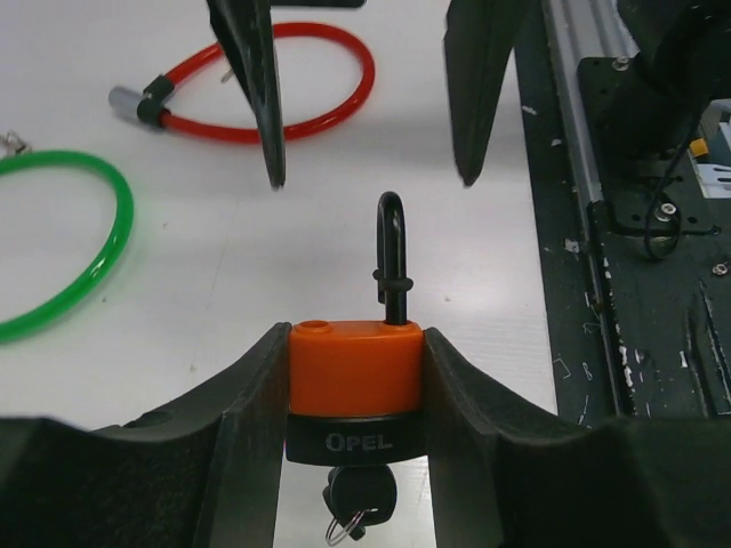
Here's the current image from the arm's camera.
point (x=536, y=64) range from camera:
45.7cm
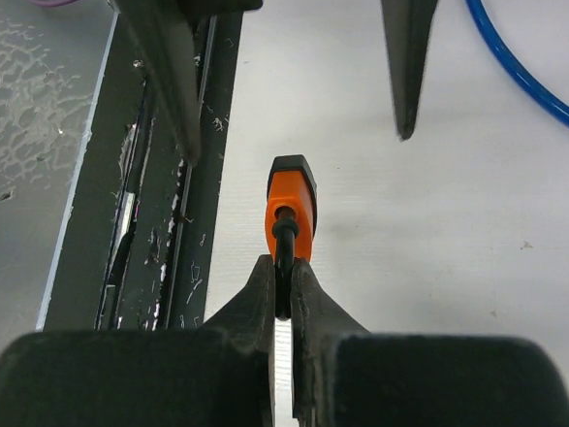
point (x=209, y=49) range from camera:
43.7cm
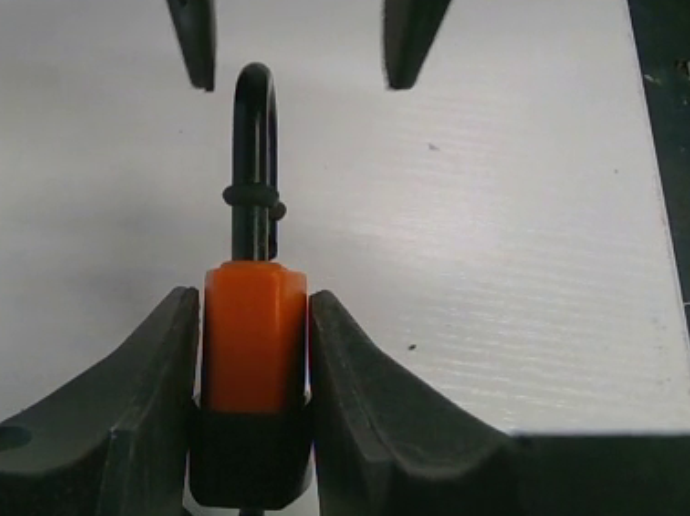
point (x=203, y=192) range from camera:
20.3cm
